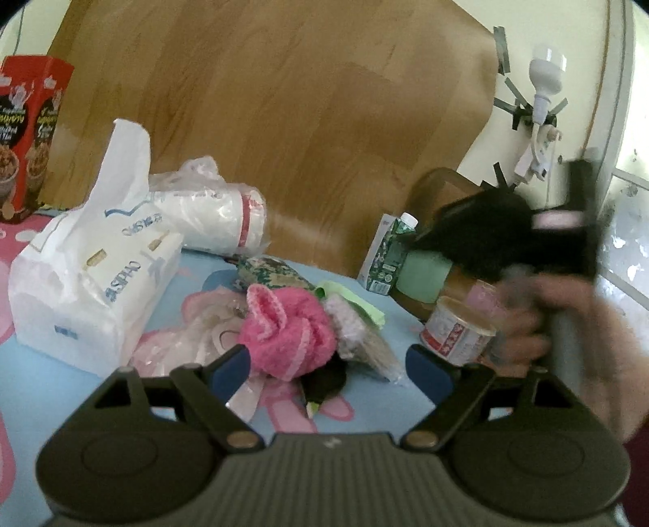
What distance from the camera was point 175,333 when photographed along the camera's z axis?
189 millimetres

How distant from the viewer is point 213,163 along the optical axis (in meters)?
0.349

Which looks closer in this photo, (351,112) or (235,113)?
(235,113)

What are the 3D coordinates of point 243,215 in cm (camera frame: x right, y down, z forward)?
(-9.7, -6.6, 31.5)

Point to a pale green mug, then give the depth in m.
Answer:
(424, 274), 0.468 m

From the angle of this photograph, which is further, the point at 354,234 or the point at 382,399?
the point at 354,234

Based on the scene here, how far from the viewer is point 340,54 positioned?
0.341 meters

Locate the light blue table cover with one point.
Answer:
(49, 385)

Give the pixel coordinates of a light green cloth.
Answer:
[357, 302]

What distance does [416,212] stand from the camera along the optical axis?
492 millimetres

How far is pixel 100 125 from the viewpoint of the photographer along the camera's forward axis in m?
0.293

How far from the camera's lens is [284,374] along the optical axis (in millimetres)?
172

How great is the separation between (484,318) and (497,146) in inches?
14.06

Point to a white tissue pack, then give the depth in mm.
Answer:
(85, 276), 117 mm

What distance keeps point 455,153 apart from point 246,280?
1.344ft

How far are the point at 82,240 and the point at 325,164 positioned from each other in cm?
35.2

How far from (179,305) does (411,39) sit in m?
0.473

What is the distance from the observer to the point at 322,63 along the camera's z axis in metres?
0.343

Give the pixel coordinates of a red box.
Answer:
[29, 134]

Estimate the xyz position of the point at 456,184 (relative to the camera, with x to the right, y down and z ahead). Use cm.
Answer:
(22.0, -16.1, 48.0)

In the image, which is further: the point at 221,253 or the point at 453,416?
the point at 221,253

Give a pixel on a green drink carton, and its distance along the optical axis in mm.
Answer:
(387, 256), 438 mm

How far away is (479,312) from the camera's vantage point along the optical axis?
0.367m
